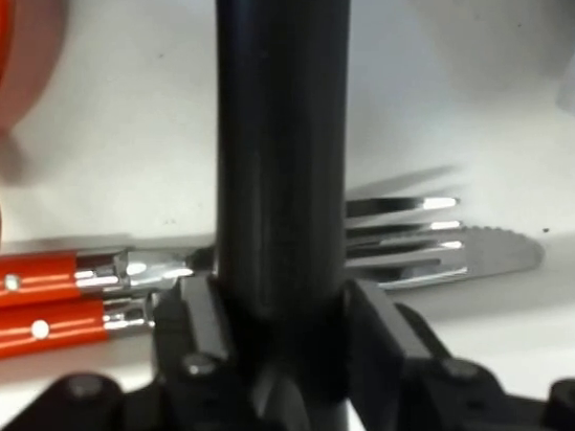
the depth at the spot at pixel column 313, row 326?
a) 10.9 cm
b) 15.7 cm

b

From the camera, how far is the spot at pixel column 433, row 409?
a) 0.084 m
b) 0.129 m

b

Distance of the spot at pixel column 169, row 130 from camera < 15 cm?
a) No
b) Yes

a

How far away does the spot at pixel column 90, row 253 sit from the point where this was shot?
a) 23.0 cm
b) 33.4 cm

a

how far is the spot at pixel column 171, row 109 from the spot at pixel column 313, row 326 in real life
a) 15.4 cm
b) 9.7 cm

b

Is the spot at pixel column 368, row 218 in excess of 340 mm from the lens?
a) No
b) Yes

a

